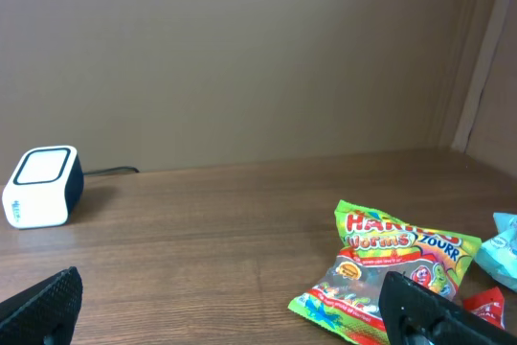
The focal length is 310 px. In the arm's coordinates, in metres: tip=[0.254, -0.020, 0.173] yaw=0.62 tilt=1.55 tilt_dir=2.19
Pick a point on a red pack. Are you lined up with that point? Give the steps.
Red pack: pixel (483, 305)
Spot straight below the gripper: below the picture
Error right in the picture ≈ 0.224 m
Error up in the picture ≈ 0.133 m
Picture right, in the arm's axes = (cos(yaw), sin(yaw)) = (cos(0.62), sin(0.62)) = (0.814, 0.581)
Picture up, in the arm's axes = (-sin(yaw), cos(yaw)) = (-0.581, 0.814)
Move = error right × picture right + error up × picture up = 0.224 × (0.814, 0.581) + 0.133 × (-0.581, 0.814) = (0.105, 0.238) m
New position = tip + move = (0.254, -0.020) + (0.105, 0.238) = (0.359, 0.218) m
Distance to move = √(0.105² + 0.238²) = 0.260 m
Lined up (within 0.02 m)? 0.260 ≥ 0.02, so no
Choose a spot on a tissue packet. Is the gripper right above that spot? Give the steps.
Tissue packet: pixel (508, 253)
Spot straight below the gripper: below the picture
Error right in the picture ≈ 0.269 m
Error up in the picture ≈ 0.173 m
Picture right, in the arm's axes = (cos(yaw), sin(yaw)) = (cos(0.62), sin(0.62)) = (0.814, 0.581)
Picture up, in the arm's axes = (-sin(yaw), cos(yaw)) = (-0.581, 0.814)
Move = error right × picture right + error up × picture up = 0.269 × (0.814, 0.581) + 0.173 × (-0.581, 0.814) = (0.118, 0.297) m
New position = tip + move = (0.254, -0.020) + (0.118, 0.297) = (0.372, 0.277) m
Distance to move = √(0.118² + 0.297²) = 0.320 m
Lined up (within 0.02 m)? 0.320 ≥ 0.02, so no
